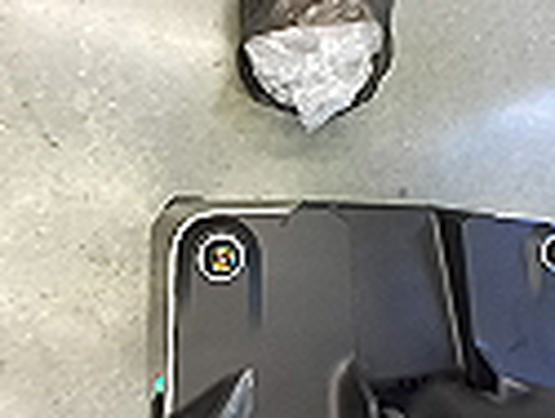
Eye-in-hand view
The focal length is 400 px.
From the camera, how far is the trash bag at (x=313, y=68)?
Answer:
62.9 cm
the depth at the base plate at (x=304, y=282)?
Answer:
51.2 cm
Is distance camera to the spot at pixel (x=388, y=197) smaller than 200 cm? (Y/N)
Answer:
Y
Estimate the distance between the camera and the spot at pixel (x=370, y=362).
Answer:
54.8 cm
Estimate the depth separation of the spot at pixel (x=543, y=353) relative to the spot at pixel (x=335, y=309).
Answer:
9.3 cm
